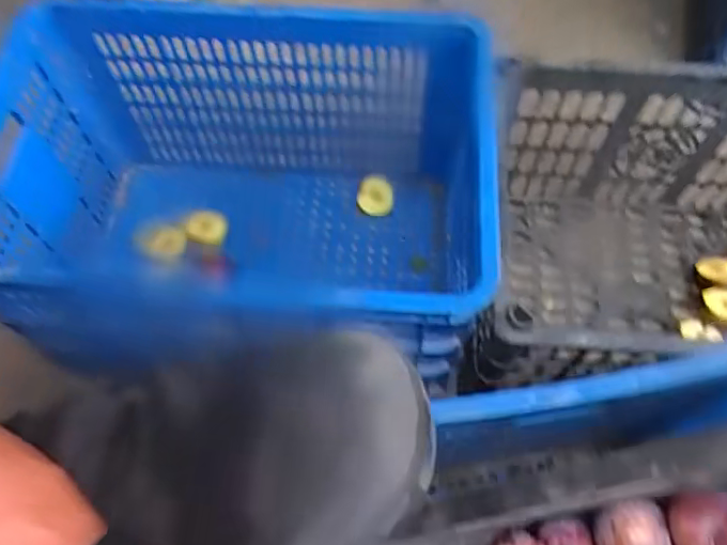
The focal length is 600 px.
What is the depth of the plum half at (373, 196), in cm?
89.4
